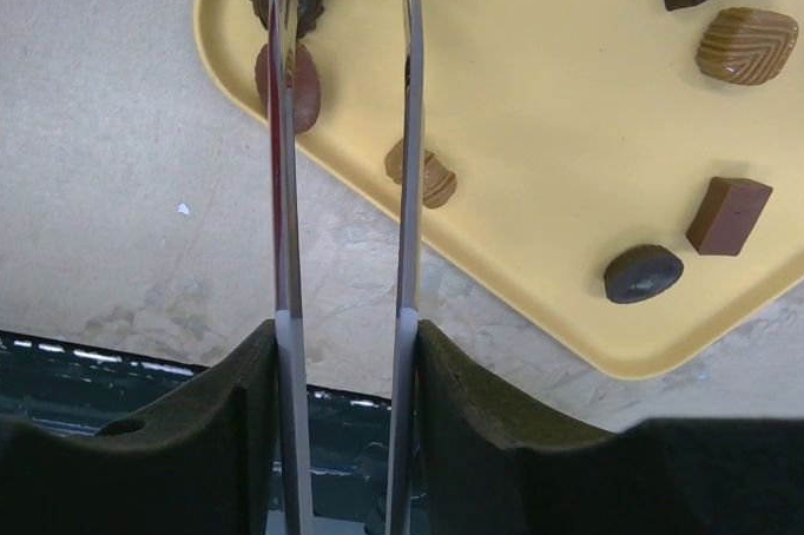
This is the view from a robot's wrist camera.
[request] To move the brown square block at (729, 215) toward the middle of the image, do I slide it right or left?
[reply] left
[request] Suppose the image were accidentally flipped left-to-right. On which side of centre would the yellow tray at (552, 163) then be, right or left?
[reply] left
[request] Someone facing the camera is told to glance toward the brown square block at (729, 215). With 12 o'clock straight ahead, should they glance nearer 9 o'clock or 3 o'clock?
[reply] 9 o'clock
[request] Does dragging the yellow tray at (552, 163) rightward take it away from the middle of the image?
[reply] yes
